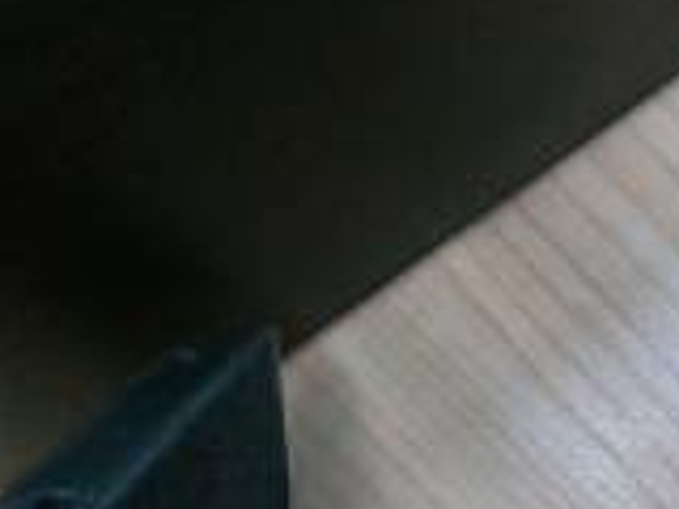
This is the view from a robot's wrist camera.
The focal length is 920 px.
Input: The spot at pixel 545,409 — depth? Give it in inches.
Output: 4.1in
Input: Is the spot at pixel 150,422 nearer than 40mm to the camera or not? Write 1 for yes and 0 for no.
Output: 0
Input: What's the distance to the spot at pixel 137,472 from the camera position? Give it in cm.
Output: 6.7cm
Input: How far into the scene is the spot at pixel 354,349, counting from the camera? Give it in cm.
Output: 11.4cm
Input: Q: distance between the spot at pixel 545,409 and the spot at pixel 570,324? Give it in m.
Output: 0.012m
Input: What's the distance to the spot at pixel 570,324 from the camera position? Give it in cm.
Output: 11.0cm
